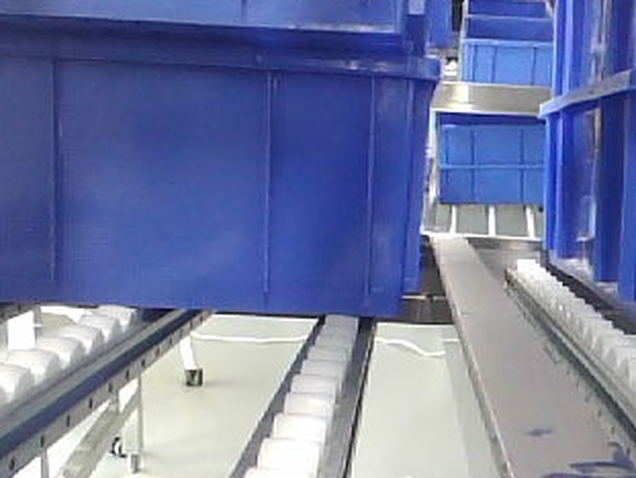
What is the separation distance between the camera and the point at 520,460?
382 mm

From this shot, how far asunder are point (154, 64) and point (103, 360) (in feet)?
0.583

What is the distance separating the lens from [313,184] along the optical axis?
0.632 metres

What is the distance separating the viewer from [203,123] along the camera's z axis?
627mm

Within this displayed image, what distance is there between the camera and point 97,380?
1.840ft

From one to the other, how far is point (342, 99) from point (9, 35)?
197 millimetres

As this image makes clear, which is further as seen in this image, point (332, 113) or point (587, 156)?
point (587, 156)

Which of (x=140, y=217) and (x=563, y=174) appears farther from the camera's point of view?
(x=563, y=174)

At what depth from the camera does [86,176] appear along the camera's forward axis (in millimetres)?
641

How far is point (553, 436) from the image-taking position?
1.360 ft

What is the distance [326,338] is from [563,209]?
381 mm

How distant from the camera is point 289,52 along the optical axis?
1.996 ft

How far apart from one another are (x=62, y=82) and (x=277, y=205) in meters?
0.145

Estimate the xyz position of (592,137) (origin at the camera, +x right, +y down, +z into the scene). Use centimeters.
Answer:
(22.9, -8.5, 83.6)

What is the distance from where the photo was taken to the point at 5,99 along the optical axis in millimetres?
634

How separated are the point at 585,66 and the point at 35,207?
18.91 inches

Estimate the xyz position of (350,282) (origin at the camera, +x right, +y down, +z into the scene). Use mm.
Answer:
(21, 28, 640)

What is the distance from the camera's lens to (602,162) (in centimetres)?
73.3

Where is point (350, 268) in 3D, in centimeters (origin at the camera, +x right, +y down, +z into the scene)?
(2.1, 1.9, 63.9)

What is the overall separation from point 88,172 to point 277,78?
0.130m
